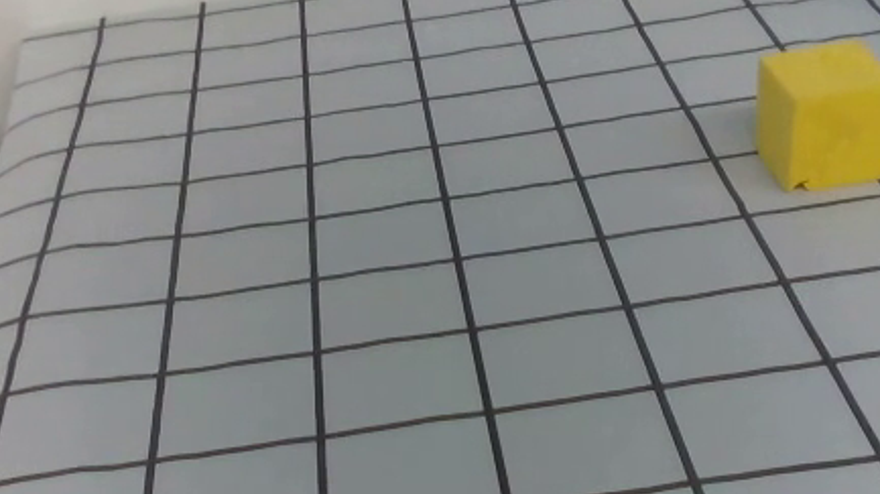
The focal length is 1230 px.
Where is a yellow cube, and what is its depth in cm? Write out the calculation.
Pixel: (824, 112)
Endpoints: (827, 43), (827, 190)
Span in pixels = 190 - 43 = 147 px
Physical span: about 5.2 cm
Depth = focal length * physical span / span in pixels = 1230 * 5.2 / 147 = 43.5 cm
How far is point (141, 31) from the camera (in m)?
0.630
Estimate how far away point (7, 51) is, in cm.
65.5
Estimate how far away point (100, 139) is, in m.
0.540
